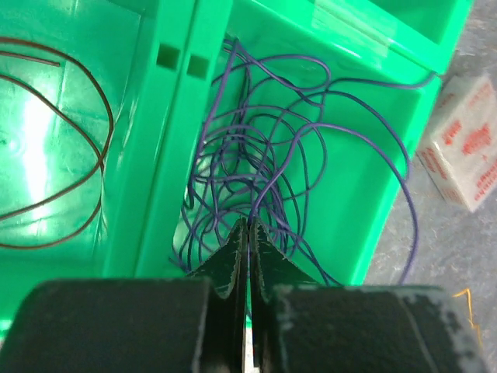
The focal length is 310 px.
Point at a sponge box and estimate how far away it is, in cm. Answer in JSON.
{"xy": [458, 149], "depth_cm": 24.7}
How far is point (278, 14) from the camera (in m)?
0.104
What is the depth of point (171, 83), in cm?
9.8
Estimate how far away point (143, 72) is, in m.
0.099
